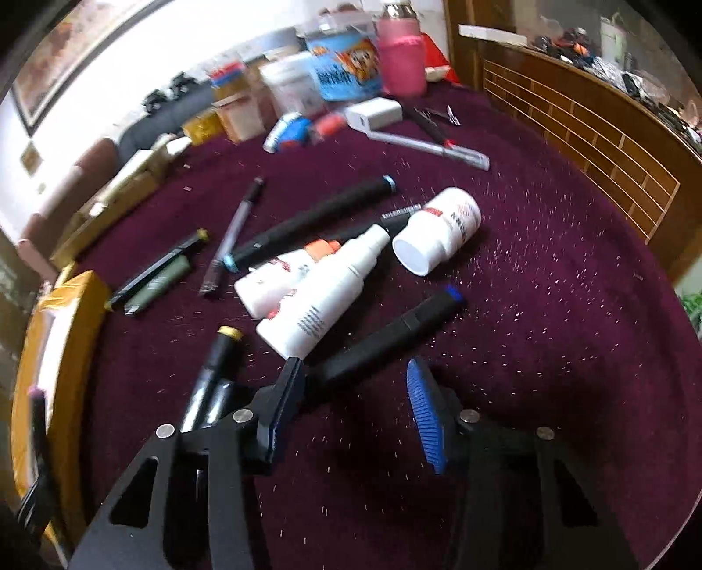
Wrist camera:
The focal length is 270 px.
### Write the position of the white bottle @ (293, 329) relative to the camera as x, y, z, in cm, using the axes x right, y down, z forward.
(-2.8, 1.6, 12.7)

